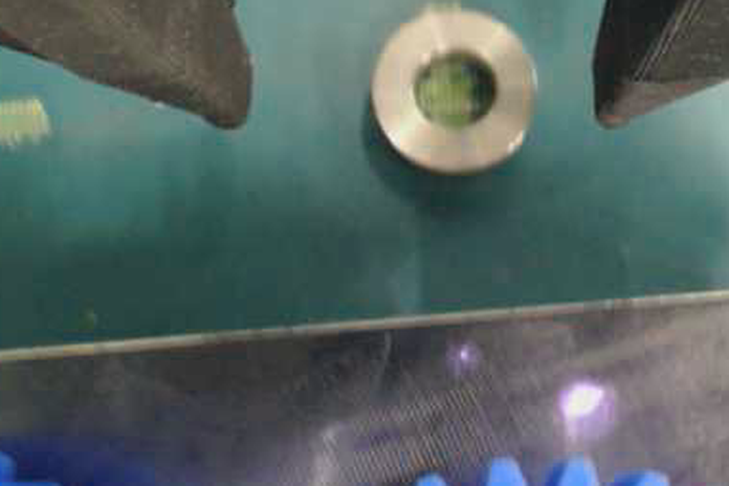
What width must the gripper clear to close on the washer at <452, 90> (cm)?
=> 2.4cm
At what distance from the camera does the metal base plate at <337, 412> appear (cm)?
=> 14.8cm
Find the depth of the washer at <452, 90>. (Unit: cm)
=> 18.3cm
